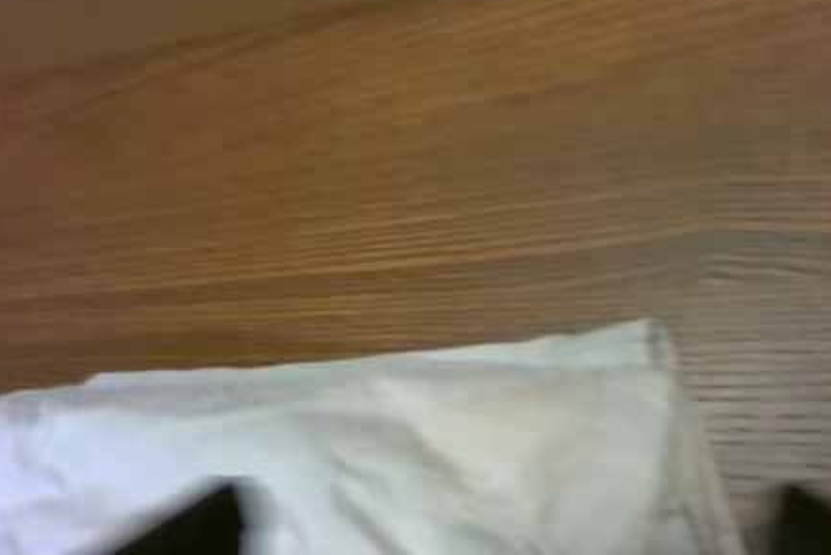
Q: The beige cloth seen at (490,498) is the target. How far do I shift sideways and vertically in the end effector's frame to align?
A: left: 0.007m, down: 0.097m
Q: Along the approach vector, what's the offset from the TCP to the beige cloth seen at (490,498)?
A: 0.105m
